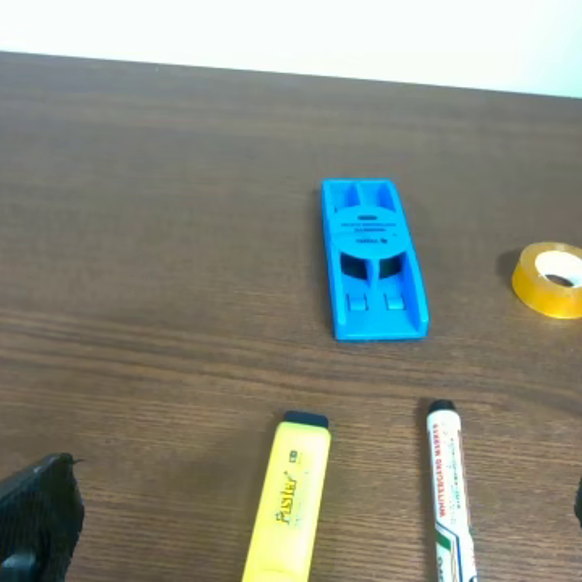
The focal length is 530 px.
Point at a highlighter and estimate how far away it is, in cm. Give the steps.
Location: (286, 516)
Opposite edges: (260, 495), (319, 504)
Span in pixels = √((319 − 260)² + (504 − 495)²) = 60 px
Physical span ≈ 2.6 cm
Depth = focal length × physical span / span in pixels = 530 × 2.6 / 60 = 23.0 cm
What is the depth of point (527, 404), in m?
0.280
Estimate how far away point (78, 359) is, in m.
0.286
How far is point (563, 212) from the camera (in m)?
0.414
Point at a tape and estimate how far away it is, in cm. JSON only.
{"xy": [563, 280], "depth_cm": 33.8}
